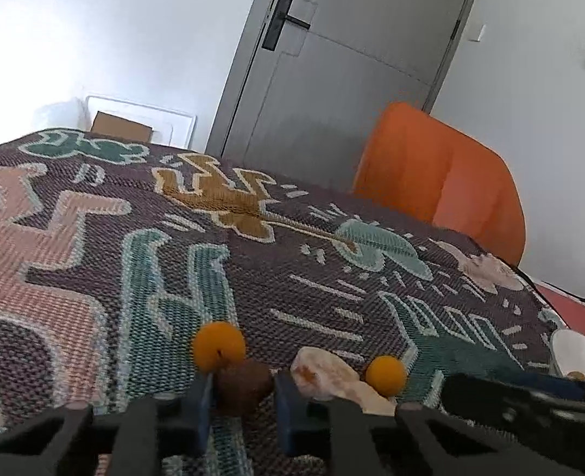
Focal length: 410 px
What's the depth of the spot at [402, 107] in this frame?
The distance between the lens and the spot at [402, 107] is 778mm.
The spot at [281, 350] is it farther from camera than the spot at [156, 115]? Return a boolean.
False
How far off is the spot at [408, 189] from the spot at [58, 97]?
Taking depth into account, the spot at [58, 97] and the spot at [408, 189] are 1410mm apart.
